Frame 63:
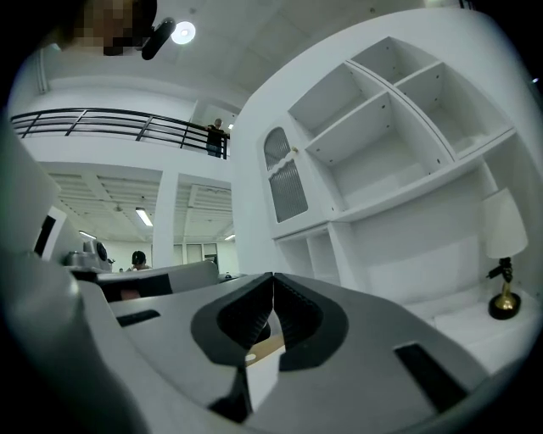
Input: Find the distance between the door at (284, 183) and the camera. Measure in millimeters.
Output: 558 mm.
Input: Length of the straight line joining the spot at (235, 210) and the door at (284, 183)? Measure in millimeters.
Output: 1266 mm.
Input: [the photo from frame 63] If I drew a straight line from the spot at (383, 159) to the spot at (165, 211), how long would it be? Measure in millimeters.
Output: 1866 mm.
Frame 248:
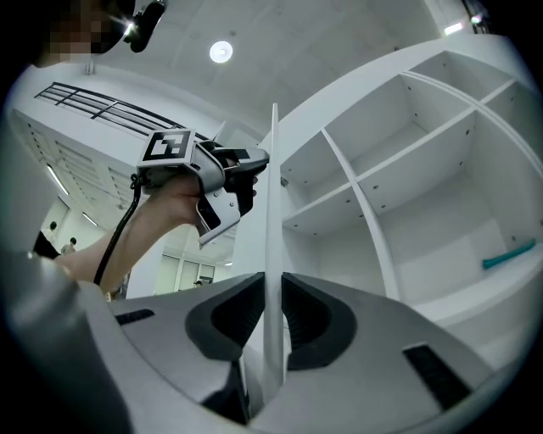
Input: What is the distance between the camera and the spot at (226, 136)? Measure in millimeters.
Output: 3283 mm.
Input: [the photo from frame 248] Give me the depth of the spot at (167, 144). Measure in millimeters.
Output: 115 mm.
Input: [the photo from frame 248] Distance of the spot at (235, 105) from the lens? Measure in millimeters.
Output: 2908 mm.
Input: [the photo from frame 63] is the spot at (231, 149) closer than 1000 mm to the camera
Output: No.
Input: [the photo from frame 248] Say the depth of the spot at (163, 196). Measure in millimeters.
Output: 129 mm.
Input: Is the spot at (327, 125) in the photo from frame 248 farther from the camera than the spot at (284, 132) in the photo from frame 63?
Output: No.
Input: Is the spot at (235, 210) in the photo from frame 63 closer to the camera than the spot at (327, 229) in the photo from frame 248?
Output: No.
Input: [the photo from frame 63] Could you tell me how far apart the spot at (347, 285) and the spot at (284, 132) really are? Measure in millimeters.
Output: 694 mm.
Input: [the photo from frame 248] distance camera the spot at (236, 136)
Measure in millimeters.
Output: 3336 mm.
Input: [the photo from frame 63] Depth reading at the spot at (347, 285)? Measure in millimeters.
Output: 335 mm.
